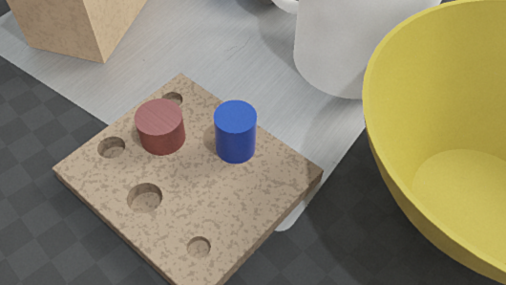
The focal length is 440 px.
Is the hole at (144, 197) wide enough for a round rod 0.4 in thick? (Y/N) Y
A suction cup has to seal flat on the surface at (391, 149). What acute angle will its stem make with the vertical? About 57 degrees
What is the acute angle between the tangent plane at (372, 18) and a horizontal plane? About 89 degrees
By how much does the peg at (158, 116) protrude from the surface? About 0.8 in
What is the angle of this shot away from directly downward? About 38 degrees
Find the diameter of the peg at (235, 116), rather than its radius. About 1.0 in
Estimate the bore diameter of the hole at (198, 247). About 0.5 in
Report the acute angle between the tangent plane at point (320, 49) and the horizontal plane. About 88 degrees
